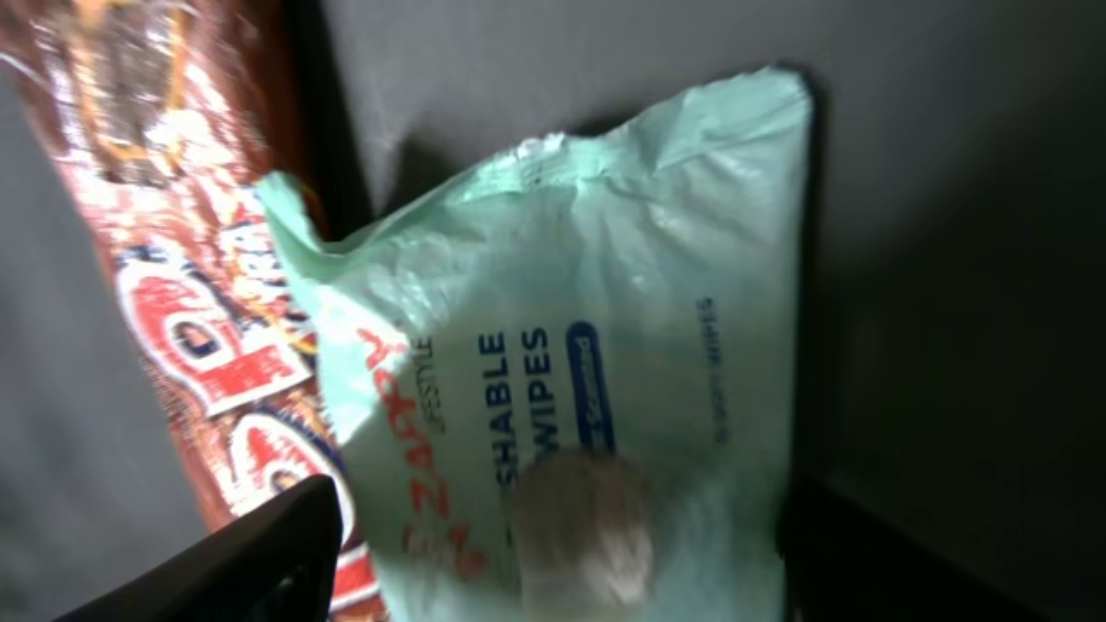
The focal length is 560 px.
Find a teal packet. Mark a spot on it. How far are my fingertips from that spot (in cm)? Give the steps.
Where the fingertips would meet: pixel (551, 510), depth ≈ 9.5 cm
Teal packet: pixel (555, 311), depth ≈ 8.2 cm
Forward = object depth - fingertip depth = 8.2 - 9.5 = -1.3 cm
Right of the fingertips ≈ 0.1 cm
Down from the fingertips ≈ -3.4 cm
Total distance = √(forward² + right² + down²) = √((-1.3)² + 0.1² + (-3.4)²) = 3.6 cm
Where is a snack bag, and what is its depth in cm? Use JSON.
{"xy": [156, 83], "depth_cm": 8.4}
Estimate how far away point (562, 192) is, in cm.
8.4
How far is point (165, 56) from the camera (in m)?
0.08
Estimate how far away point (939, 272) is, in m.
0.09
